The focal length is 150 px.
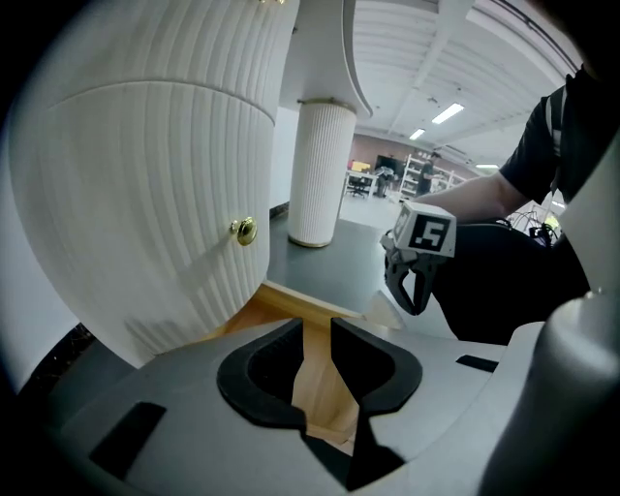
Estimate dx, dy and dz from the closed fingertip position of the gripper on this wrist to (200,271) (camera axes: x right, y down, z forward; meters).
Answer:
(-0.109, -0.032, 0.003)

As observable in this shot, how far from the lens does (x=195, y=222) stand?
96 mm

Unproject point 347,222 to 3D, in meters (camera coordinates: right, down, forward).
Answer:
(0.296, -0.220, 1.209)

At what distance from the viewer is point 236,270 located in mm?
156

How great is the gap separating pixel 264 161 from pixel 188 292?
16.5 cm

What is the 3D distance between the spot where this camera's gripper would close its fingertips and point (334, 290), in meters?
0.48

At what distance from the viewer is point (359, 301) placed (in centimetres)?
52.5

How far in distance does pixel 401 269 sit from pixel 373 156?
6495 mm

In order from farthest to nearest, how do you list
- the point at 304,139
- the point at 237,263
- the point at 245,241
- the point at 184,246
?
the point at 304,139 > the point at 237,263 > the point at 245,241 > the point at 184,246

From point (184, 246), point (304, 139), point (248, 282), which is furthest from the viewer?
point (304, 139)

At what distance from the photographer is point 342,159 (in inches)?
24.91

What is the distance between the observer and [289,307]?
1.080 ft

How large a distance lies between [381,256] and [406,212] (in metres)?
0.69

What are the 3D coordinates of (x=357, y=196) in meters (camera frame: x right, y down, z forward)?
(1.376, -1.577, 4.178)

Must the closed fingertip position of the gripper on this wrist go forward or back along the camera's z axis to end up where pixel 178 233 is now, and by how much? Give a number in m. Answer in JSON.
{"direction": "back", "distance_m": 0.023}

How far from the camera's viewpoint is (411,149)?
435.8cm

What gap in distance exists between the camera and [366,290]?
1.900 feet

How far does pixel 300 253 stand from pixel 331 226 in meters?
0.23

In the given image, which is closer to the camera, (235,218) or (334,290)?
(235,218)

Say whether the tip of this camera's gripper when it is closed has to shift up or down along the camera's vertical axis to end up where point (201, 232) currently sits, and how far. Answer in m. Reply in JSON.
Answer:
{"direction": "up", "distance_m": 0.066}

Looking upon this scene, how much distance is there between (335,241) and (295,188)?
403 mm

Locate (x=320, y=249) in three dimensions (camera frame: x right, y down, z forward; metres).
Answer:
(0.044, 0.007, 0.818)

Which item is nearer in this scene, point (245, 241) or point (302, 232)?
point (245, 241)

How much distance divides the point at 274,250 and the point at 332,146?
0.58 m

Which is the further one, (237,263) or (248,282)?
(248,282)

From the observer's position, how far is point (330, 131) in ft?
1.75

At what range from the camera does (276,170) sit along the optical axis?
97.3 centimetres
